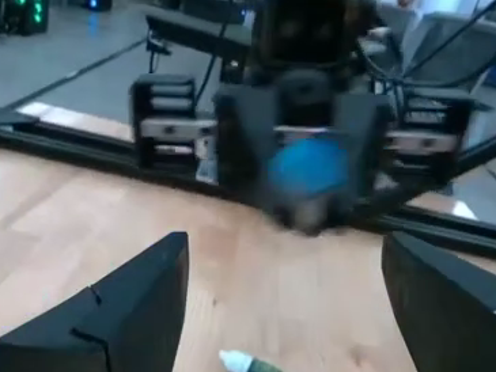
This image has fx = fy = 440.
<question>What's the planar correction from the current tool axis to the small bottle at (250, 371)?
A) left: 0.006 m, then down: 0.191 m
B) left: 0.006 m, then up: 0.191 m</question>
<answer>A) left: 0.006 m, then down: 0.191 m</answer>
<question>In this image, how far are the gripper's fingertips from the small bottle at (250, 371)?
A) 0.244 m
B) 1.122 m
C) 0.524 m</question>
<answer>A) 0.244 m</answer>
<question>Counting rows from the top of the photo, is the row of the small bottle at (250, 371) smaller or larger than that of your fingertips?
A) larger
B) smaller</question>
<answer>A) larger</answer>
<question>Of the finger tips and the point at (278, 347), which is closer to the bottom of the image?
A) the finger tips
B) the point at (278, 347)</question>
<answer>B) the point at (278, 347)</answer>
